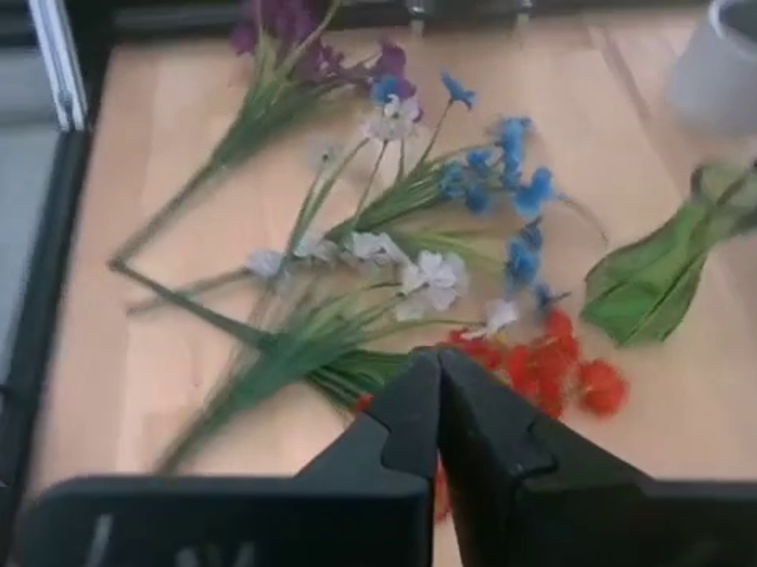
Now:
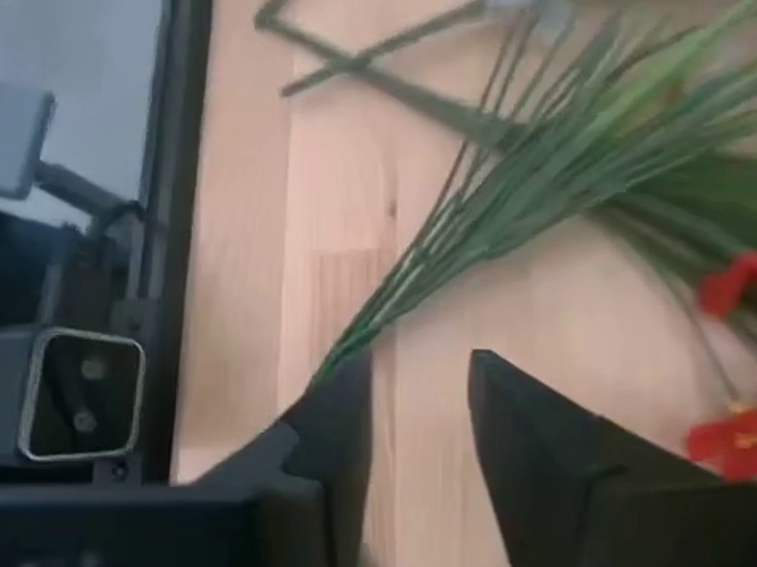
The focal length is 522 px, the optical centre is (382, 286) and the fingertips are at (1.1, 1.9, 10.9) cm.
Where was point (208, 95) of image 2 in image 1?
[63, 309]
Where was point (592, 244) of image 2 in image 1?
[305, 395]
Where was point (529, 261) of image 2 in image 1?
[275, 407]
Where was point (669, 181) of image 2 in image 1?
[336, 363]
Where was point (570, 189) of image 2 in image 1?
[292, 367]
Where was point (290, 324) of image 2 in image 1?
[124, 461]
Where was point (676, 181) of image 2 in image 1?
[339, 363]
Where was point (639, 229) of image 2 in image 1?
[326, 386]
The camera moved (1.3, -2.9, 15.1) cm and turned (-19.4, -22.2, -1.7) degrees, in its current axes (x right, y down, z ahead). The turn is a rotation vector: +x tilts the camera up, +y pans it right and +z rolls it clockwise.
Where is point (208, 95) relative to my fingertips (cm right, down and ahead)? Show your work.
Match in image 1: (63, 309)
Lens distortion: small
With the camera's turn undone = (63, 309) rotated by (19.4, 22.2, 1.7) degrees = (293, 129)
Parallax in x = 293 − 208 = 85 px
Pixels from centre = 293 − 382 = -89 px
Depth = (focal length × move right − pixels from centre × move ahead) ÷ parallax = (522 × 1.3 − (-89) × 15.1) ÷ 85 = (678.6 − (-1343.9)) ÷ 85 = 2022.5 ÷ 85 = 23.8 cm
Right of the camera = (x − centre x) × depth ÷ focal length = (208 − 382) × 23.8 ÷ 522 = -7.9 cm
Down from the camera = (y − centre y) × depth ÷ focal length = (95 − 286) × 23.8 ÷ 522 = -8.7 cm
Offset = (right, down, depth) − fingertips = (-7.9, -8.7, 23.8) − (1.1, 1.9, 10.9) = (-9.0, -10.6, 12.9) cm
Between the fingers? no
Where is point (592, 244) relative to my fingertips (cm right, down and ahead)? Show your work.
Match in image 1: (305, 395)
Lens distortion: small
With the camera's turn undone = (305, 395) rotated by (19.4, 22.2, 1.7) degrees = (511, 215)
Parallax in x = 511 − 592 = -81 px
Pixels from centre = 511 − 382 = 129 px
Depth = (focal length × move right − pixels from centre × move ahead) ÷ parallax = (522 × 1.3 − 129 × 15.1) ÷ (-81) = (678.6 − 1947.9) ÷ (-81) = -1269.3 ÷ (-81) = 15.7 cm
Right of the camera = (x − centre x) × depth ÷ focal length = (592 − 382) × 15.7 ÷ 522 = 6.3 cm
Down from the camera = (y − centre y) × depth ÷ focal length = (244 − 286) × 15.7 ÷ 522 = -1.3 cm
Offset = (right, down, depth) − fingertips = (6.3, -1.3, 15.7) − (1.1, 1.9, 10.9) = (5.2, -3.2, 4.8) cm
Between the fingers? no
